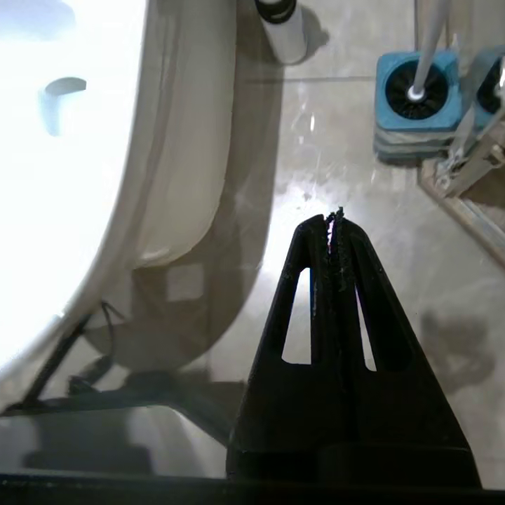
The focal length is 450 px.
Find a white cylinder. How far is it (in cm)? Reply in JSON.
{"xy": [285, 31], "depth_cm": 67.4}
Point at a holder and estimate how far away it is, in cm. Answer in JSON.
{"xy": [419, 115], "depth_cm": 57.1}
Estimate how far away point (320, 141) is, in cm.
75.5
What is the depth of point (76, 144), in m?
0.536
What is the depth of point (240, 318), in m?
0.751
